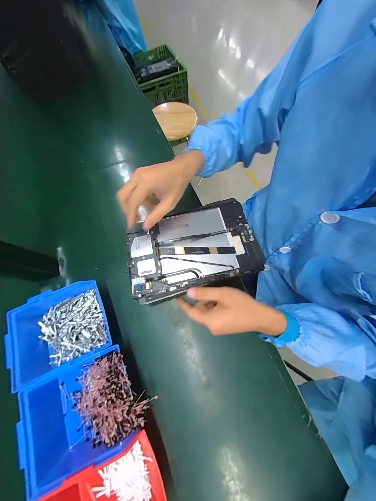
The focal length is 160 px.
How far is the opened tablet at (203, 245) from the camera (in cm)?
30.1
